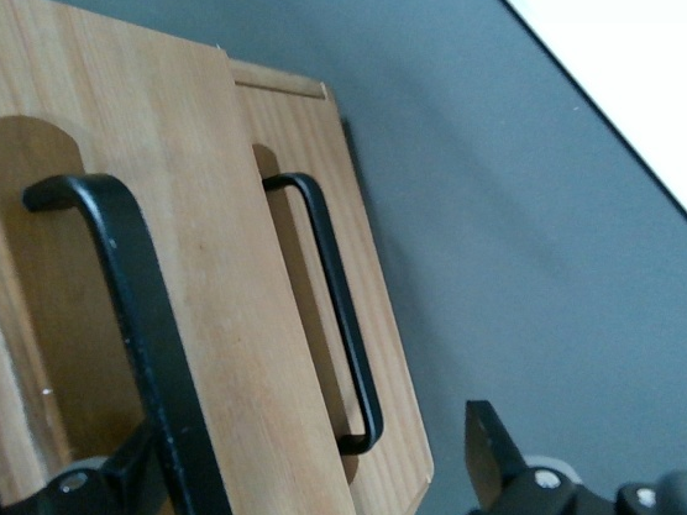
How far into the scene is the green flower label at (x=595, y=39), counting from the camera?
Not found.
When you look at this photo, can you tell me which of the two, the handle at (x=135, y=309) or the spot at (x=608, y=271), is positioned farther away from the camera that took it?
The spot at (x=608, y=271).
